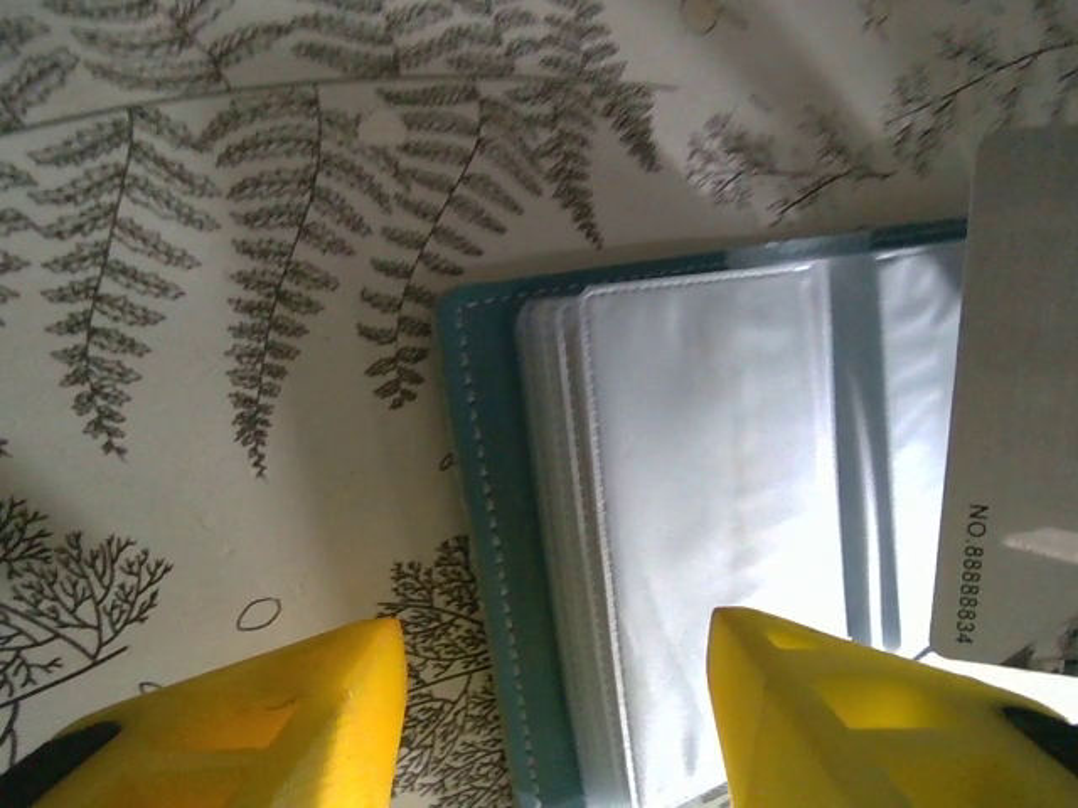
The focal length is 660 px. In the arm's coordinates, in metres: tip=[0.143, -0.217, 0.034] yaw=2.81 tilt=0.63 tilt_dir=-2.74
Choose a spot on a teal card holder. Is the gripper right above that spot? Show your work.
Teal card holder: at (489, 505)
Going straight down, the gripper lands at: (513, 612)
Offset right in the image ~ -0.004 m
Offset up in the image ~ 0.019 m
Image right, in the arm's axes = (cos(yaw), sin(yaw)) = (cos(2.81), sin(2.81)) = (-0.946, 0.326)
Image up, in the arm's axes = (-sin(yaw), cos(yaw)) = (-0.326, -0.946)
Move = offset right * image right + offset up * image up = -0.004 * (-0.946, 0.326) + 0.019 * (-0.326, -0.946) = (-0.002, -0.019) m
Goal = tip + move = (0.143, -0.217) + (-0.002, -0.019) = (0.141, -0.236) m
Distance to move = sqrt((-0.002)**2 + (-0.019)**2) = 0.019 m
Lined up (within 0.02 m)? 0.019 < 0.02, so yes
